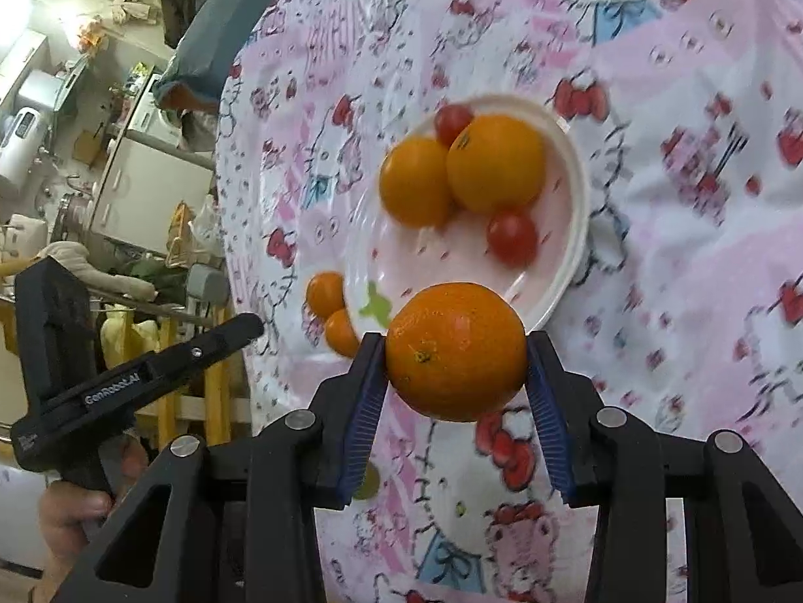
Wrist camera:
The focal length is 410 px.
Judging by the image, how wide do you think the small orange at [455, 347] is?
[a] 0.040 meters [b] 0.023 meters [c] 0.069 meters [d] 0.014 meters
[a] 0.040 meters
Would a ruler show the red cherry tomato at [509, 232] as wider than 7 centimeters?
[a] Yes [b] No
[b] No
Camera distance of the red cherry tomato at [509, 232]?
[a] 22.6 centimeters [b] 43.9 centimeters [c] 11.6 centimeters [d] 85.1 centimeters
[a] 22.6 centimeters
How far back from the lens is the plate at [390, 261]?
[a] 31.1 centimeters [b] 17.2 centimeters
[a] 31.1 centimeters
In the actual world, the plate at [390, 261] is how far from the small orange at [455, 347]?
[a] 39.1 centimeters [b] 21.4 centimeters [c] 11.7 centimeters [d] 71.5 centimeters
[b] 21.4 centimeters
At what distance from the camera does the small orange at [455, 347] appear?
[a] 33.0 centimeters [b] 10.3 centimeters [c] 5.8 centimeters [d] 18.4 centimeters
[b] 10.3 centimeters
